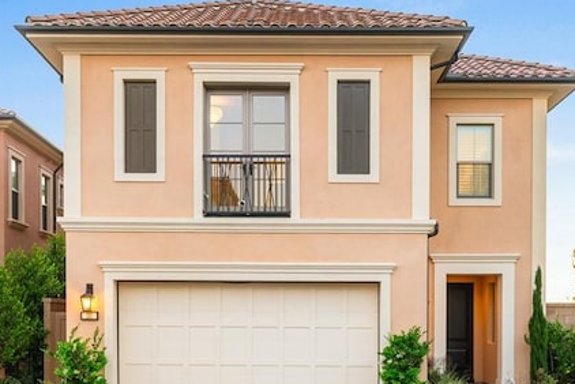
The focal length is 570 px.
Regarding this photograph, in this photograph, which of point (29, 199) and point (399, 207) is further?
point (29, 199)

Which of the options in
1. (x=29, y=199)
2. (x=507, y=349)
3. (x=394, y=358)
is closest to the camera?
(x=394, y=358)

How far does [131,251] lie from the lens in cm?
1000

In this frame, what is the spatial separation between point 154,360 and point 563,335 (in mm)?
7743

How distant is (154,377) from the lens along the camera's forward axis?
999 cm

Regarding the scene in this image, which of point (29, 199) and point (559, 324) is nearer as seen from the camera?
point (559, 324)

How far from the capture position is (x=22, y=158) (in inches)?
610

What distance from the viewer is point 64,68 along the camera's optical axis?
33.7 feet

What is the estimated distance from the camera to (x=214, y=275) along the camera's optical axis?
985 centimetres

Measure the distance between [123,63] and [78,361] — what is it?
16.5 ft

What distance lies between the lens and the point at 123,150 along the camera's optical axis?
33.3ft

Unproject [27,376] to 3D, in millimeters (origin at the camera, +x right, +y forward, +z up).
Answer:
(-5092, 11711, -3650)

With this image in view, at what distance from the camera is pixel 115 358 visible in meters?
9.95

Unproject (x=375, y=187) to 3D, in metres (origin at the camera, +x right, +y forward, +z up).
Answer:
(1.50, 9.72, 0.08)

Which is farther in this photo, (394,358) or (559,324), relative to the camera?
(559,324)

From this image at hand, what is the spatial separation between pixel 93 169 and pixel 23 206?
651 cm

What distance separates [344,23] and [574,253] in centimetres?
1381

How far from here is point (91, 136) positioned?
10.2 meters

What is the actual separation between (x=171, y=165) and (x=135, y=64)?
1840mm

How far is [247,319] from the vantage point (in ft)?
32.7

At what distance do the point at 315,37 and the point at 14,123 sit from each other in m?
8.52

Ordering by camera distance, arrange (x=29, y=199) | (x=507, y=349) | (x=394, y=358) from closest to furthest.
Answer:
(x=394, y=358) < (x=507, y=349) < (x=29, y=199)

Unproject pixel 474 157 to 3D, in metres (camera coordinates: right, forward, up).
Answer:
(3.80, 11.40, 0.71)
